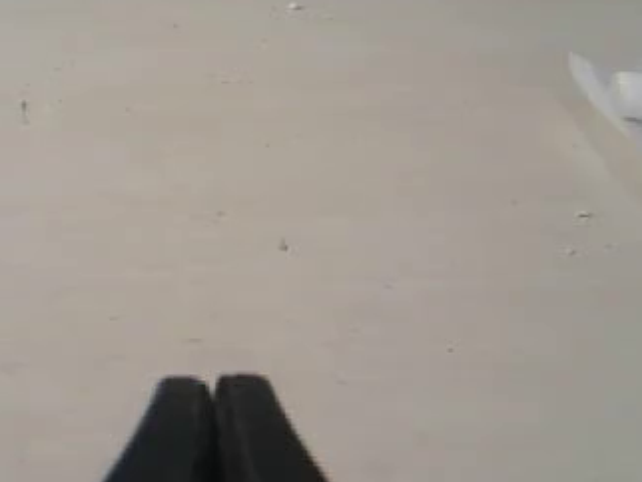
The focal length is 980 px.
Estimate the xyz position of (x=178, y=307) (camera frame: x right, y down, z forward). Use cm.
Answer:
(-5.6, 2.6, 38.2)

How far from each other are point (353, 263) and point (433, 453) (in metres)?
0.098

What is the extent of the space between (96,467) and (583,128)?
0.289m

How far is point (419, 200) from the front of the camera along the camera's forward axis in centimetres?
44.0

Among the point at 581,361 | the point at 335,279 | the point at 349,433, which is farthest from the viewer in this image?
the point at 335,279

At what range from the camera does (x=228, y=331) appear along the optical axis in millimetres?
372

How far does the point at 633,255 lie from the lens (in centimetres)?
41.1

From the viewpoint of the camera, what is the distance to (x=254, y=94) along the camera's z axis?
0.514 metres

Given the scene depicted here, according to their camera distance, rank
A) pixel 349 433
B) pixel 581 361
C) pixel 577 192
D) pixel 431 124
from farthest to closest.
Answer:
pixel 431 124
pixel 577 192
pixel 581 361
pixel 349 433

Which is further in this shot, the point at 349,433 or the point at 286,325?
the point at 286,325

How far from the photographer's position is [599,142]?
0.477 metres

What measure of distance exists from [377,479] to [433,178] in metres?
0.172

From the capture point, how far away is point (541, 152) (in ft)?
1.544

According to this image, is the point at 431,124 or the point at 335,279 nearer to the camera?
the point at 335,279

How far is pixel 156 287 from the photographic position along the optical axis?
391 millimetres

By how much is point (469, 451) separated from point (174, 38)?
0.328 metres

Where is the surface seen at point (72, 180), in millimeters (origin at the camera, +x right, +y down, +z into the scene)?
(-116, -28, 451)

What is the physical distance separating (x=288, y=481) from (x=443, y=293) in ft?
0.997

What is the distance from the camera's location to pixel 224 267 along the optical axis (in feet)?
1.318

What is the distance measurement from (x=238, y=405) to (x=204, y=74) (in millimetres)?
442

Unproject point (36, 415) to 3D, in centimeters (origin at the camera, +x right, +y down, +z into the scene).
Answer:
(-9.9, 6.1, 33.8)

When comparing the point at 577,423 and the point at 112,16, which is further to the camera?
the point at 112,16

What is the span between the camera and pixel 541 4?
59.5cm
